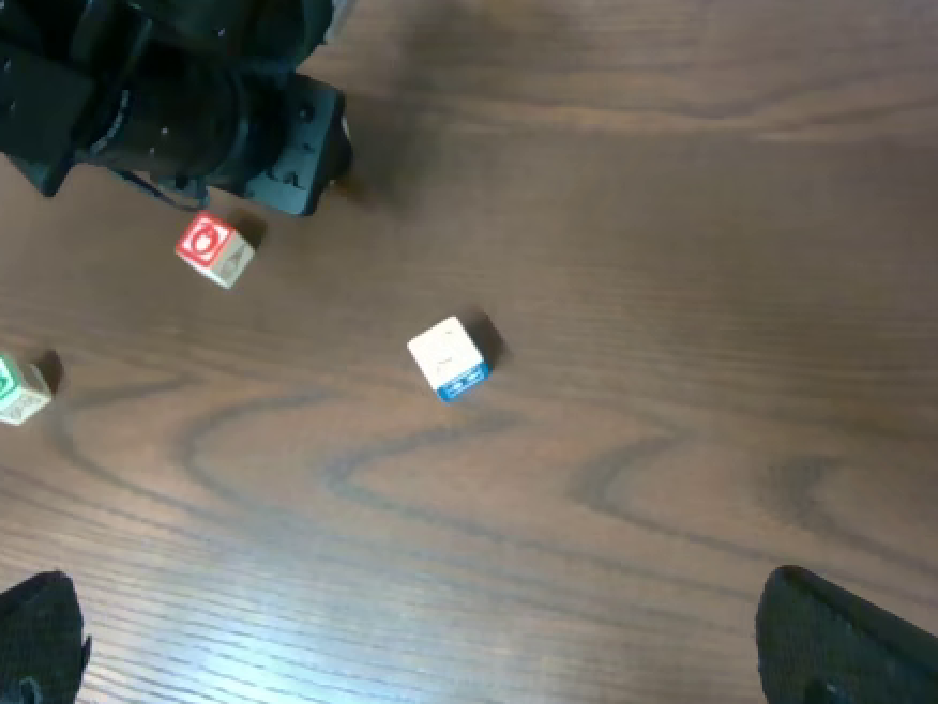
Prompt: What is the lateral distance, with direction, from the gripper tips to the cube at (x=213, y=247)? Give it in centimeters.
Response: 12.0 centimetres to the left

Prompt: how far ahead along the gripper direction is the cube at (x=213, y=247)
Give it in centimeters.
Response: About 33.6 centimetres

